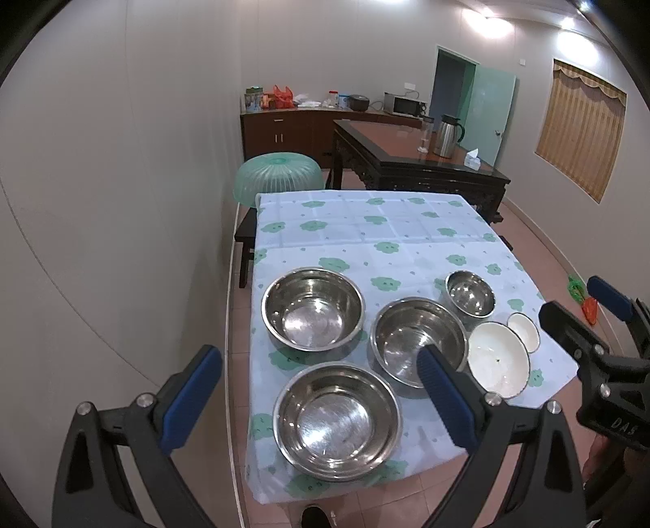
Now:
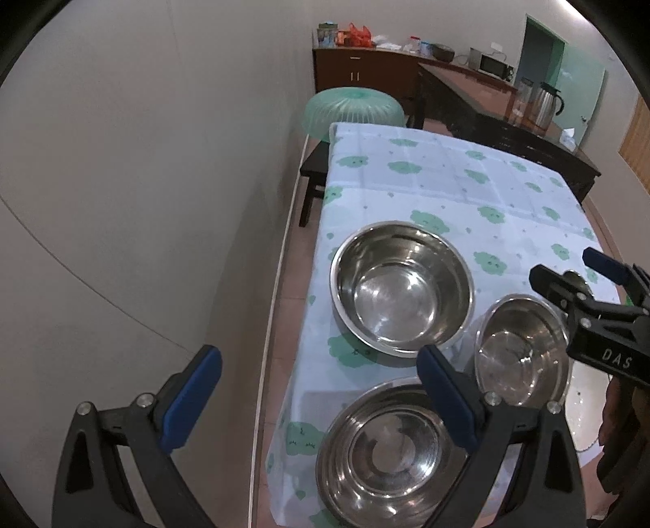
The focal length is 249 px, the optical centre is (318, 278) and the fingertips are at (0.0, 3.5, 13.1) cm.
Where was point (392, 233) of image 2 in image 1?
[302, 276]
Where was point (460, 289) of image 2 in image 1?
[356, 305]
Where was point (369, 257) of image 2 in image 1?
[288, 295]
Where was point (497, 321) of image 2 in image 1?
[390, 321]
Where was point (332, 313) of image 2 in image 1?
[268, 336]
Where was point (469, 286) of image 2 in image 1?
[361, 302]
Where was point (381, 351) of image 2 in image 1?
[307, 350]
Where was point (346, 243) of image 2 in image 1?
[270, 287]
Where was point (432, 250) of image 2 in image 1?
[333, 283]
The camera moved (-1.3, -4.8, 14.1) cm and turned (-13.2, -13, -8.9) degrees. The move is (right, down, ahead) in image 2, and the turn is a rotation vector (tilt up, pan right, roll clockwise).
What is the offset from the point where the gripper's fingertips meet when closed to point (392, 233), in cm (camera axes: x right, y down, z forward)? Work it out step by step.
In image 1: (302, 276)
Lens distortion: too large to triangulate
Depth ≈ 31.1 cm
Right of the camera ≈ 9.7 cm
Down from the camera ≈ -5.8 cm
From the fingertips = (right, down, depth) − fingertips = (9.7, -5.8, 31.1) − (0.0, 3.5, 13.1) = (9.7, -9.3, 18.0) cm
Would closing now pinch that exact spot? no
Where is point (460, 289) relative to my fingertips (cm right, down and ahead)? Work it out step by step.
In image 1: (356, 305)
Lens distortion: too large to triangulate
Depth ≈ 27.2 cm
Right of the camera ≈ 17.7 cm
Down from the camera ≈ 1.4 cm
From the fingertips = (right, down, depth) − fingertips = (17.7, 1.4, 27.2) − (0.0, 3.5, 13.1) = (17.7, -2.1, 14.1) cm
Would closing now pinch that exact spot? no
